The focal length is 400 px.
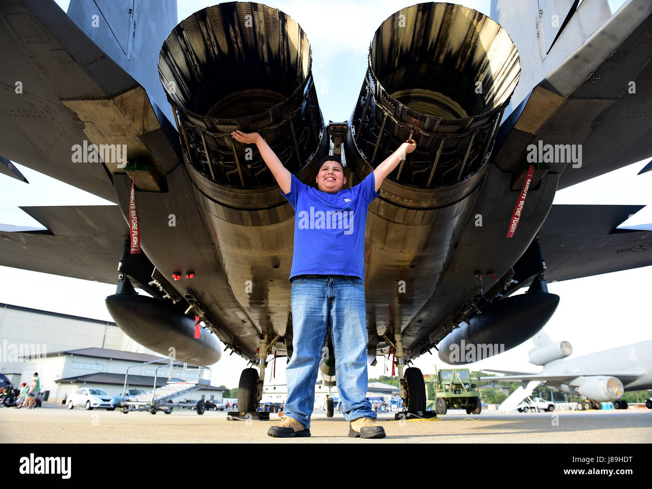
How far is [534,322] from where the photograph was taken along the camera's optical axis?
19.8ft

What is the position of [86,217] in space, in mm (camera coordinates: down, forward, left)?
(-391, 5813, 3467)

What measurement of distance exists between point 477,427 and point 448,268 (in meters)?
1.81

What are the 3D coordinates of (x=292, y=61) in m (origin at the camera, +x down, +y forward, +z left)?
(-1.34, 2.94, 0.25)

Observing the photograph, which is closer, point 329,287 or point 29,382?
point 329,287

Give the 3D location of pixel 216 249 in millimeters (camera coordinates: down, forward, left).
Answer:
(59, 4578, 1242)

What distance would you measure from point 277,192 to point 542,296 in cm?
430

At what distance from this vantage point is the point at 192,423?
19.8ft

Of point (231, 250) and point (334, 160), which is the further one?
point (231, 250)

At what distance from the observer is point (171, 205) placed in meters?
4.16

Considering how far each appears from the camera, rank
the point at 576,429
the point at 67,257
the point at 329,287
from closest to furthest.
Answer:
the point at 329,287 → the point at 576,429 → the point at 67,257

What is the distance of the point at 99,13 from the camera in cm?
321

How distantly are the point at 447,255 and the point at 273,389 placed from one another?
44933 mm

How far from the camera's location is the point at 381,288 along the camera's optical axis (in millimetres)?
5070

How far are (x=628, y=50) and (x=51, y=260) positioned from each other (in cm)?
857

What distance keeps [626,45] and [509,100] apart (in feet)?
2.55

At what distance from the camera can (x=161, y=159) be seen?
148 inches

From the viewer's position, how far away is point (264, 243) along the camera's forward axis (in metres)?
4.02

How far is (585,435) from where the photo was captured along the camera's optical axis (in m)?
2.53

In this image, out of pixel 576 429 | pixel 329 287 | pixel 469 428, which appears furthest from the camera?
pixel 469 428

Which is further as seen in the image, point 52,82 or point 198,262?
point 198,262

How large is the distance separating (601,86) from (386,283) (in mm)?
2833
